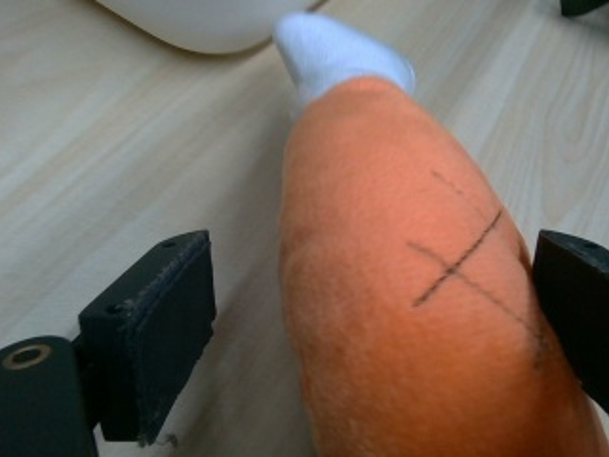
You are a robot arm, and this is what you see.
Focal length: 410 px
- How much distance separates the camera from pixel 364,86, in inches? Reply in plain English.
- Depth: 3.8 in.
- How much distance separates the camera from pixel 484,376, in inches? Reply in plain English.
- Depth: 2.4 in.
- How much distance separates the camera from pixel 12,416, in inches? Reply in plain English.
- Depth: 2.0 in.
